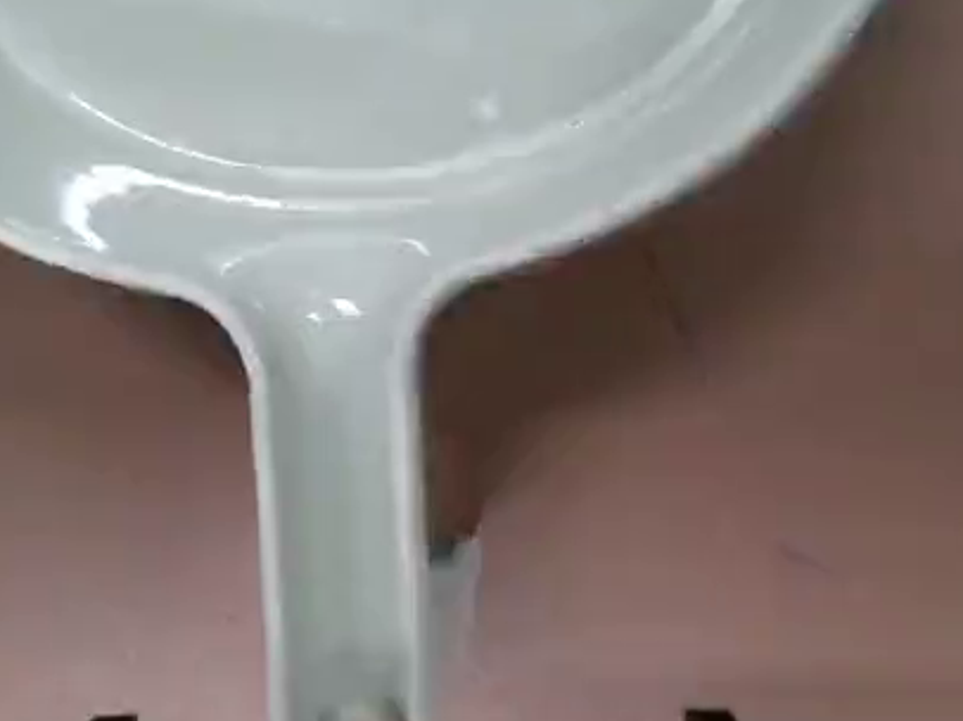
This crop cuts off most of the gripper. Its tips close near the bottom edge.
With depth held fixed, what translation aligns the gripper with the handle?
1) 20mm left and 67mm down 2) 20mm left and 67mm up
2)
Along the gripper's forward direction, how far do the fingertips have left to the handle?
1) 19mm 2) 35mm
2)
